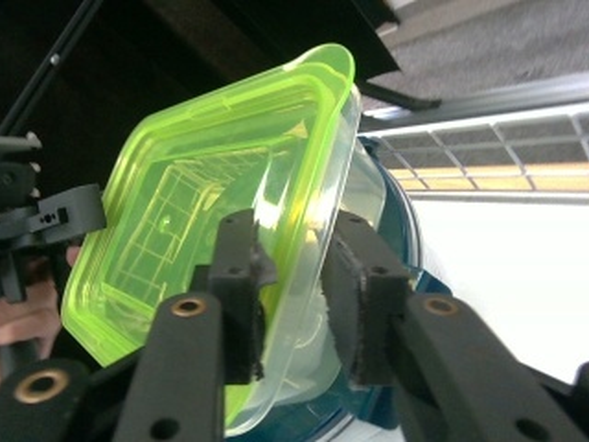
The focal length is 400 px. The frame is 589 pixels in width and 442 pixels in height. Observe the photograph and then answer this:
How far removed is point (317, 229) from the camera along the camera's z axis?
0.100 m

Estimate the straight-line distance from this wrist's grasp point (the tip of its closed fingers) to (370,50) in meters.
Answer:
1.416

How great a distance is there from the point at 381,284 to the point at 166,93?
1377 millimetres

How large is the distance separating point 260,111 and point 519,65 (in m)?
1.487

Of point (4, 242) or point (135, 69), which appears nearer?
point (4, 242)

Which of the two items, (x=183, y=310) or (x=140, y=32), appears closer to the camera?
(x=183, y=310)

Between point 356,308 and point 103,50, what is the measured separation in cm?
129.9

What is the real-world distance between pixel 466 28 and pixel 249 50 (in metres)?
0.828

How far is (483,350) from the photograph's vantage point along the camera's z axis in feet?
0.201

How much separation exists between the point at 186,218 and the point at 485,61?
1553 millimetres

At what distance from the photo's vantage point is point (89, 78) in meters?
1.092

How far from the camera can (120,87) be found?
3.849 ft

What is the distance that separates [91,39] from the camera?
1.087 m

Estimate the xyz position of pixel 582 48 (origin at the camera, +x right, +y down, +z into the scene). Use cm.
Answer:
(84.4, -50.9, 125.9)

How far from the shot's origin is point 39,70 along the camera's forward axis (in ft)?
3.117

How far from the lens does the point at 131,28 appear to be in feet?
3.913

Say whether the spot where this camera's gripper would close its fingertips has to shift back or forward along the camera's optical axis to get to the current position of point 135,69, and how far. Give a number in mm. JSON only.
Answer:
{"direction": "forward", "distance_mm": 1094}

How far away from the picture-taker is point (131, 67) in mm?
1199

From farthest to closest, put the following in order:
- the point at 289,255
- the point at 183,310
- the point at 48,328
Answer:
the point at 48,328
the point at 289,255
the point at 183,310

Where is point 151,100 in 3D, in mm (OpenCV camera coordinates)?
(-465, -392, 1259)

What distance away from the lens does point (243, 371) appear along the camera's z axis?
78mm

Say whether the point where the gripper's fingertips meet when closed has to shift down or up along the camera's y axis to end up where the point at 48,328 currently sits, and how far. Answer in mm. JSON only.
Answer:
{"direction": "down", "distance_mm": 69}

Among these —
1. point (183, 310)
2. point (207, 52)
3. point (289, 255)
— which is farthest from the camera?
point (207, 52)

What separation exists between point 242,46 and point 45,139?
2.669ft

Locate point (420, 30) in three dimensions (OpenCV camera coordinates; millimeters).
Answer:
(529, -809, 1746)

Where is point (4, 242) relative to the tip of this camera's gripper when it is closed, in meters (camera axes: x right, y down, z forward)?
(-0.166, 0.006, 0.103)

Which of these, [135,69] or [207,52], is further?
[207,52]
